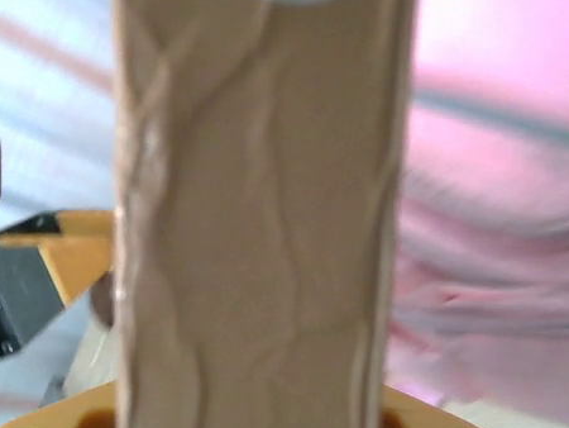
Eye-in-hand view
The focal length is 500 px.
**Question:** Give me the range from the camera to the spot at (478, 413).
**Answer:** 10.9 inches

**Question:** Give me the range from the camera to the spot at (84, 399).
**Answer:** 2.8 inches

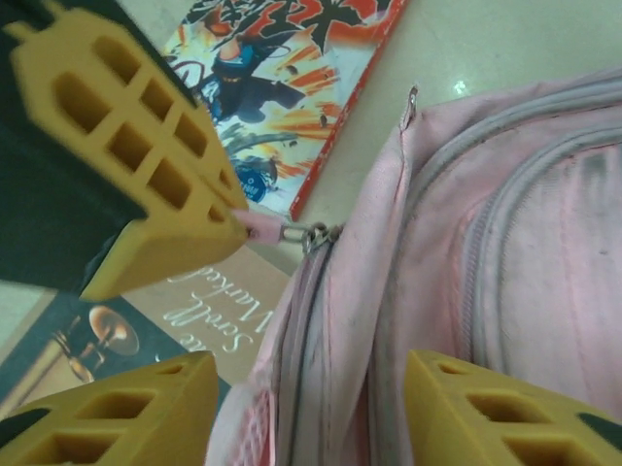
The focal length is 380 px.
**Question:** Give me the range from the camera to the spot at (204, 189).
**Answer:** 3.8 inches

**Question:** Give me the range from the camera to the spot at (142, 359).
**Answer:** 8.1 inches

